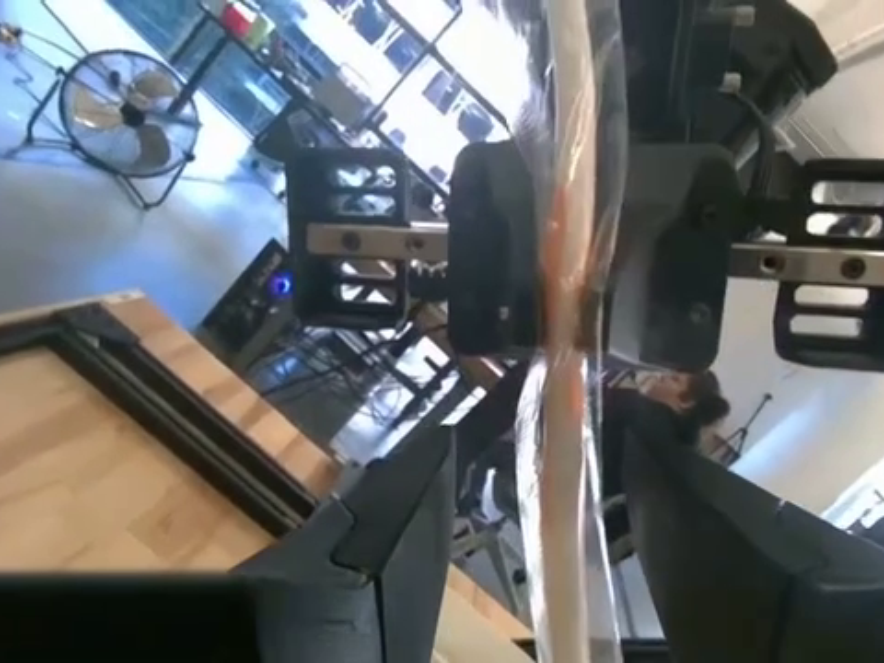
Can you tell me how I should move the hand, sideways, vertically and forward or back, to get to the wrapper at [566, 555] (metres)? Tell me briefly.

0.003 meters right, 0.020 meters down and 0.007 meters back, gripper frame.

